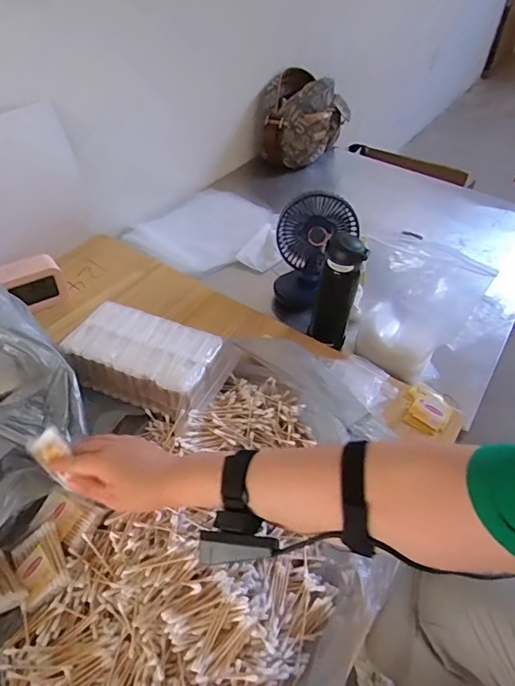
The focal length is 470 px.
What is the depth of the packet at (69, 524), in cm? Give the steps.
Edge pixels: (40, 507), (94, 533)
Actual size ≈ 6.8 cm
Size in pixels = √((94 - 40)² + (533 - 507)²) = 60 px
Distance = focal length × actual size / size in pixels = 470 × 6.8 / 60 = 53.3 cm
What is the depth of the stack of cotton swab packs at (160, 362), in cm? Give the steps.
Edge pixels: (70, 333), (219, 390)
Actual size ≈ 23.2 cm
Size in pixels = √((219 - 70)² + (390 - 333)²) = 160 px
Distance = focal length × actual size / size in pixels = 470 × 23.2 / 160 = 68.2 cm
